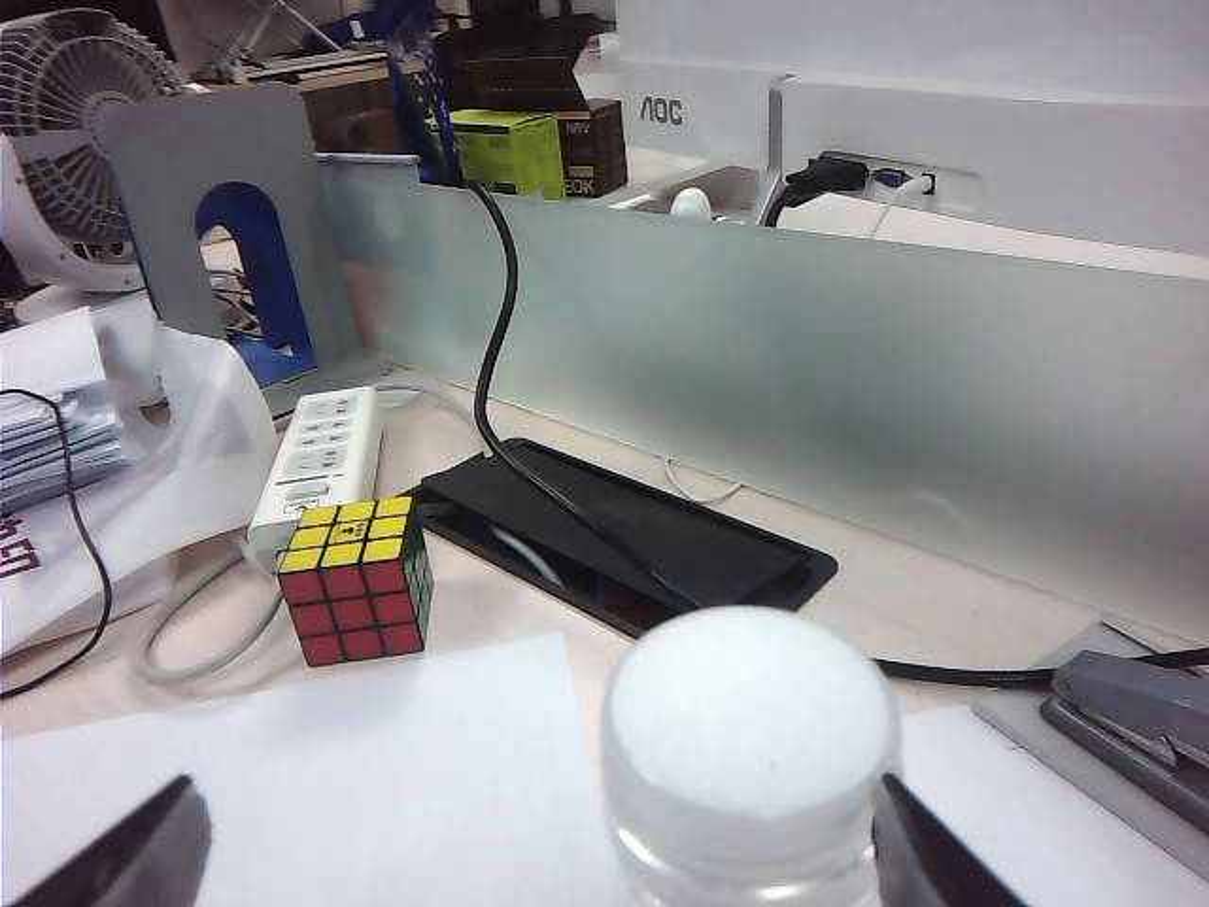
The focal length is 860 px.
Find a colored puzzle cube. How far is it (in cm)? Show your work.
Position in the image: (354, 575)
Endpoints: (344, 505), (366, 658)
Size in pixels = sqrt((366 - 344)^2 + (658 - 505)^2) = 155 px
Actual size ≈ 7.8 cm
Distance = focal length * actual size / size in pixels = 860 * 7.8 / 155 = 43.3 cm
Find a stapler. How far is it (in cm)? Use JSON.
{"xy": [1136, 713], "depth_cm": 32.1}
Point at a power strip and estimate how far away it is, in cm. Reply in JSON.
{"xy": [325, 463], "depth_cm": 52.2}
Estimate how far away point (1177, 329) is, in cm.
34.1
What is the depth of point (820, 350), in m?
0.463
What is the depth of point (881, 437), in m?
0.461
